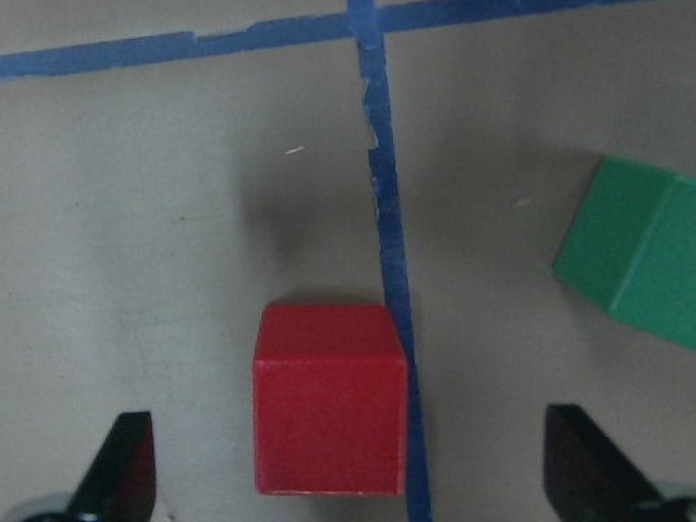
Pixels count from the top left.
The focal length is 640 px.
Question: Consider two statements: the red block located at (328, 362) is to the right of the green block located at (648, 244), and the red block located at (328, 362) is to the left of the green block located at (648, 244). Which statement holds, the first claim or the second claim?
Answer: the second claim

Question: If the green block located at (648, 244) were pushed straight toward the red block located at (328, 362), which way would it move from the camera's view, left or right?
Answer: left

